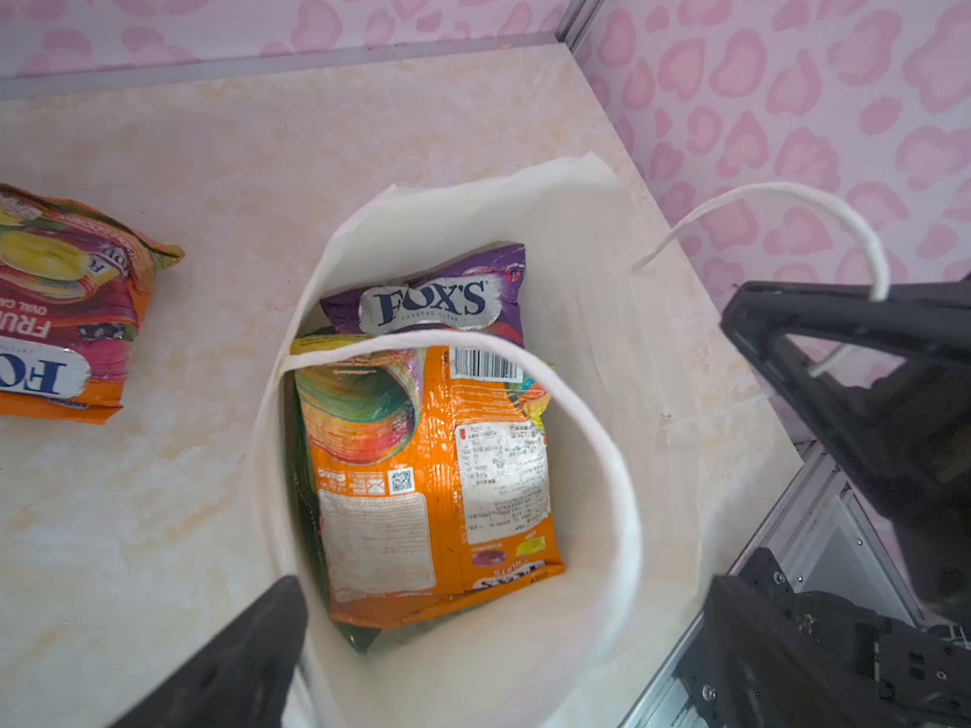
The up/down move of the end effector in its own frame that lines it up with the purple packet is 2mm up.
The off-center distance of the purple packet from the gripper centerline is 22mm left.
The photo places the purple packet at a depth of 242mm.
